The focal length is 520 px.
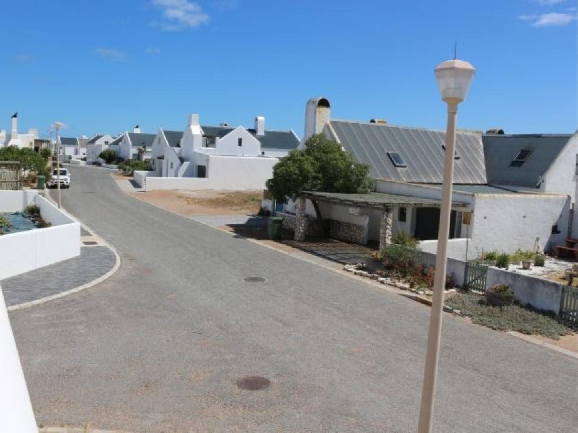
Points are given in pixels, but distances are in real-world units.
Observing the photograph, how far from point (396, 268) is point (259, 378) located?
32.5 feet

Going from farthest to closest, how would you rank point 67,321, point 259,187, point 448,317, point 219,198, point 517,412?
1. point 259,187
2. point 219,198
3. point 448,317
4. point 67,321
5. point 517,412

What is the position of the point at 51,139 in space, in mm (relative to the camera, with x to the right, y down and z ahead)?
(-17523, -5679, 38531)

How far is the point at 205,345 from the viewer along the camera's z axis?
10766mm

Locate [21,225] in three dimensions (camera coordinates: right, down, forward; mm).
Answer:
(-12282, 395, 24016)

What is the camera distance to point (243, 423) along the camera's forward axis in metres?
7.77

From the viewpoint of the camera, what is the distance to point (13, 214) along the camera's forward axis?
28.1 m

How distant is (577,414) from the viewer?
366 inches

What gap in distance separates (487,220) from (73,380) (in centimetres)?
1794

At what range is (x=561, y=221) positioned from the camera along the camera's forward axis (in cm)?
2517

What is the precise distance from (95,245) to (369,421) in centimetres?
1574

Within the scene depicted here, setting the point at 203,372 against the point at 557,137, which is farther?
the point at 557,137

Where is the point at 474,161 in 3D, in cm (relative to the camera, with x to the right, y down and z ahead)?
(1078, -322, 3041)

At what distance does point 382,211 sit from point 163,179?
30748mm

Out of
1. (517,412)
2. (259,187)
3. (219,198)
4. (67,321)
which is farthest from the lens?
(259,187)

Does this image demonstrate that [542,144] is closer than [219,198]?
Yes

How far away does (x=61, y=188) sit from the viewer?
4397cm

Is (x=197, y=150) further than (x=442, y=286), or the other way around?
(x=197, y=150)

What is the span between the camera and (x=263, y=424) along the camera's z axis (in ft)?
25.5

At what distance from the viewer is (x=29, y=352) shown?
9859 mm

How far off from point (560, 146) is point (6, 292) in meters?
26.0

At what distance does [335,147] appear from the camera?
973 inches

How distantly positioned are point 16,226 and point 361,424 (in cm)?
2064
